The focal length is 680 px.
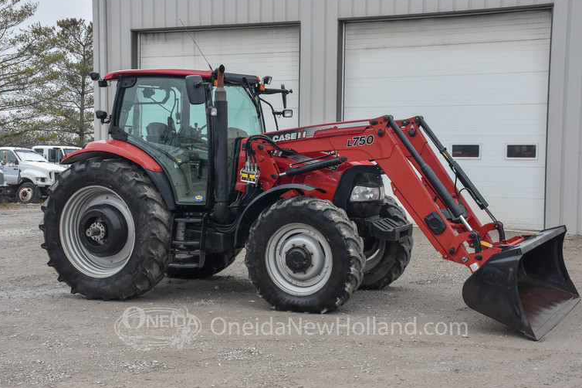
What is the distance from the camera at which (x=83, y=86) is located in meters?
43.7

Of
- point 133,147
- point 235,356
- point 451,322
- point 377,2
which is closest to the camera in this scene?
point 235,356

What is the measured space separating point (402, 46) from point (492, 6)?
6.19 ft

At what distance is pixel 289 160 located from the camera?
6.93 meters

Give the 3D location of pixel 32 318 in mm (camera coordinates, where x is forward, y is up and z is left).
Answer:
(6220, -1133, 2360)

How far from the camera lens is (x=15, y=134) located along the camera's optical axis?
3984cm

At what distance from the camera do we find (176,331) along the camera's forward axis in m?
5.67

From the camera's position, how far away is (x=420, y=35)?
13549mm

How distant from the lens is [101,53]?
51.6ft

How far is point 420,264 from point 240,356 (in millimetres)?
5137

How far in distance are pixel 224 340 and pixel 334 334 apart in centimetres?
90

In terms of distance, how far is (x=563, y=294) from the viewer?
659 cm

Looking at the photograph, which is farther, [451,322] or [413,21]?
[413,21]

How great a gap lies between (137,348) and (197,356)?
52cm

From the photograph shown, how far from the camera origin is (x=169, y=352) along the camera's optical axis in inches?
201

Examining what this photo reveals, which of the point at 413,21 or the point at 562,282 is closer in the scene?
the point at 562,282

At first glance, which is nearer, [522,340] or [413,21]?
[522,340]

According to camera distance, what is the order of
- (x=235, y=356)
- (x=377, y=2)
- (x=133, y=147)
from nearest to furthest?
(x=235, y=356) → (x=133, y=147) → (x=377, y=2)

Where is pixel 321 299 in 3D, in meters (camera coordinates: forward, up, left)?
(6.14, -0.95, -0.28)

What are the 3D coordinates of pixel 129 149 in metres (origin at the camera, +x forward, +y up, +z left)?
(7.09, 0.46, 1.68)

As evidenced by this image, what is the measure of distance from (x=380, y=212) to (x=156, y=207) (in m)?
2.31

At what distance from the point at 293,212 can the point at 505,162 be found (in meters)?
7.98

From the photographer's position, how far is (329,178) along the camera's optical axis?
6746 millimetres
